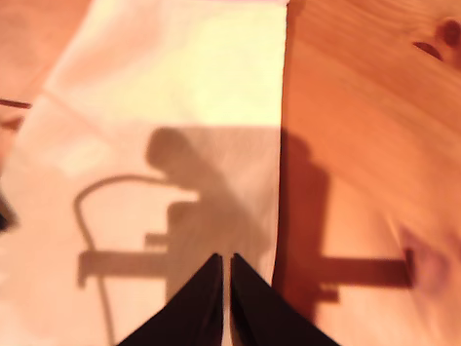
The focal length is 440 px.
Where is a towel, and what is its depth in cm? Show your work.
Location: (141, 172)
Opposite edges: (11, 153), (270, 276)
Apparent size = √((270 − 11)² + (276 − 153)²) = 287 px
Actual size ≈ 19.2 cm
Depth = focal length × actual size / apparent size = 440 × 19.2 / 287 = 29.4 cm
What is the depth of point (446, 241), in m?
0.246
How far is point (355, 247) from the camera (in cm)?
25.4
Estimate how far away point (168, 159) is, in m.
0.284
